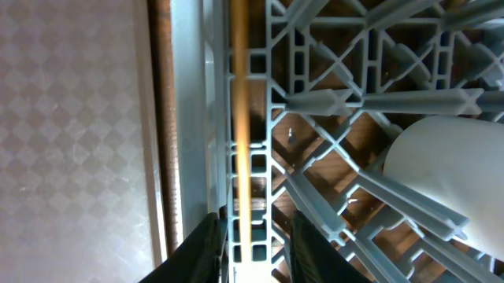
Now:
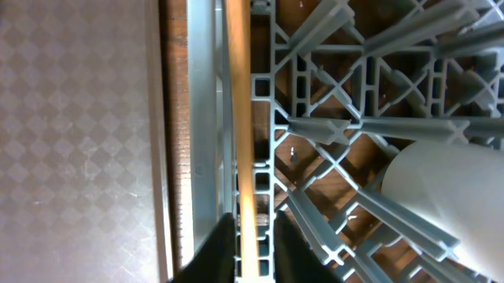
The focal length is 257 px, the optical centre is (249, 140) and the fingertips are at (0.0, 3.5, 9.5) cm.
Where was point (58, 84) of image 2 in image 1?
[40, 62]
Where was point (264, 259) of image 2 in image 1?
[261, 243]
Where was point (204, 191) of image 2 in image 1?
[193, 172]
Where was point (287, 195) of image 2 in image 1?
[285, 177]
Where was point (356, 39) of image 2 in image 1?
[357, 11]
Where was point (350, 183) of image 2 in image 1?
[350, 165]
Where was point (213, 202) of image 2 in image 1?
[203, 185]
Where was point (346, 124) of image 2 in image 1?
[347, 93]
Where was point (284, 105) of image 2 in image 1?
[281, 83]
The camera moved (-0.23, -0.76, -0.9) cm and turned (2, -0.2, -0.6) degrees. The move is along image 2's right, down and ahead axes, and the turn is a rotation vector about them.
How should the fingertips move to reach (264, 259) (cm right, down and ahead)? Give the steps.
Same point in image 1: (261, 243)
Lens distortion: small
Without the rotation = (261, 243) rotated by (-2, 0.2, 0.6) degrees = (261, 254)
Parallax in y = 254 - 259 = -5 px, too small to triangulate
Depth ≈ 19.1 cm
Right of the camera = (x - centre x) × depth / focal length = (264 - 249) × 19.1 / 257 = 1.1 cm
Down from the camera = (y - centre y) × depth / focal length = (259 - 140) × 19.1 / 257 = 8.8 cm
From the fingertips = (right, down, depth) - fingertips = (1.1, 8.8, 19.1) - (0.0, 3.5, 9.5) = (1.1, 5.3, 9.6) cm
Between the fingers? no
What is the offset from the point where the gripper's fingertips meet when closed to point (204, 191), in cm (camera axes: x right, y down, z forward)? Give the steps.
Same point in image 1: (193, 172)
Lens distortion: small
Without the rotation = (193, 172) rotated by (-2, 0.2, 0.6) degrees = (193, 181)
Parallax in x = 193 - 204 = -11 px
Pixels from centre = 193 - 249 = -56 px
Depth = (focal length × move right - pixels from centre × move ahead) / parallax = (257 × (-0.23) - (-56) × (-0.9)) / (-11) = (-59.11 - 50.4) / (-11) = -109.51 / (-11) = 10.0 cm
Right of the camera = (x - centre x) × depth / focal length = (204 - 249) × 10.0 / 257 = -1.8 cm
Down from the camera = (y - centre y) × depth / focal length = (191 - 140) × 10.0 / 257 = 2.0 cm
From the fingertips = (right, down, depth) - fingertips = (-1.8, 2.0, 10.0) - (0.0, 3.5, 9.5) = (-1.8, -1.5, 0.5) cm
Between the fingers? maybe
